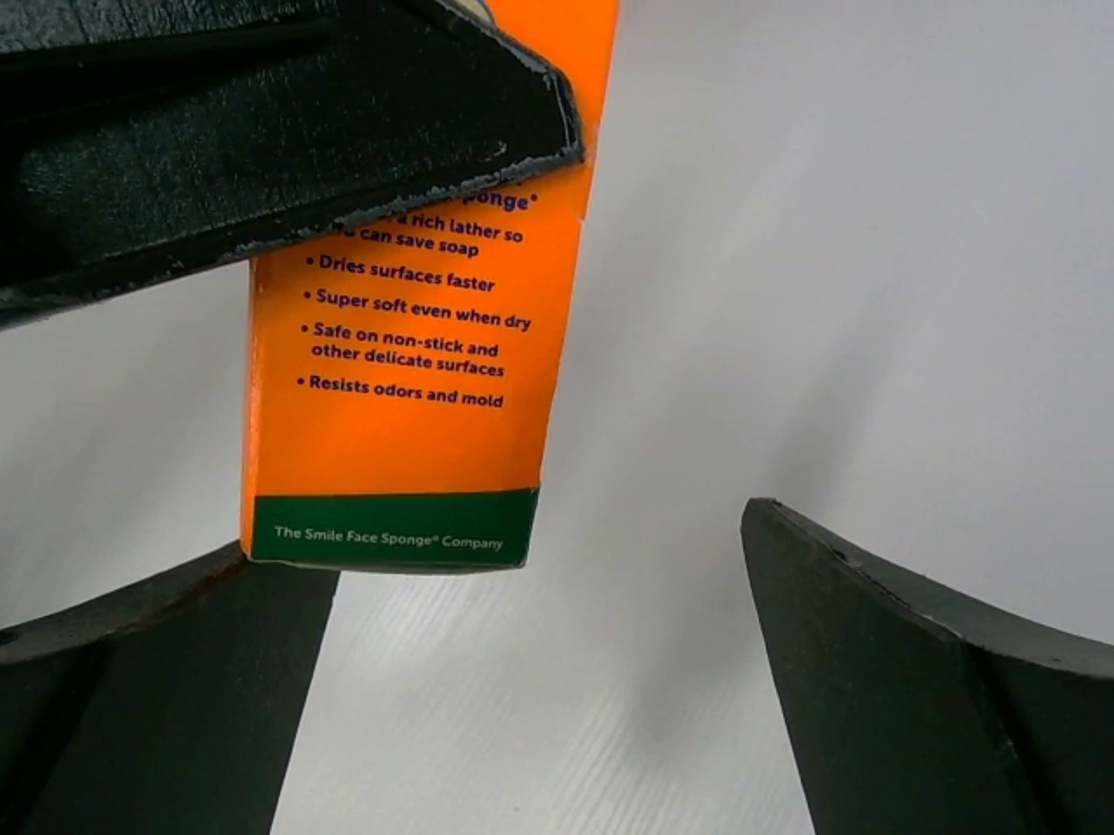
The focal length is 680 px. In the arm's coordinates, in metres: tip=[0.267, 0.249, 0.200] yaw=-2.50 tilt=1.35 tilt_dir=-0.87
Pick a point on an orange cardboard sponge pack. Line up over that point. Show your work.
Orange cardboard sponge pack: at (408, 331)
Going straight down, the gripper lands at: (539, 515)
Offset right in the picture ≈ -0.001 m
Offset up in the picture ≈ 0.007 m
Picture right, in the arm's axes = (cos(yaw), sin(yaw)) = (cos(-2.50), sin(-2.50)) = (-0.801, -0.598)
Picture up, in the arm's axes = (-sin(yaw), cos(yaw)) = (0.598, -0.801)
Move = offset right * picture right + offset up * picture up = -0.001 * (-0.801, -0.598) + 0.007 * (0.598, -0.801) = (0.005, -0.005) m
Target = tip + move = (0.267, 0.249) + (0.005, -0.005) = (0.272, 0.244) m
Length of the move = sqrt(0.005^2 + (-0.005)^2) = 0.007 m
Lined up before the move (within 0.02 m)? 0.007 < 0.02, so yes
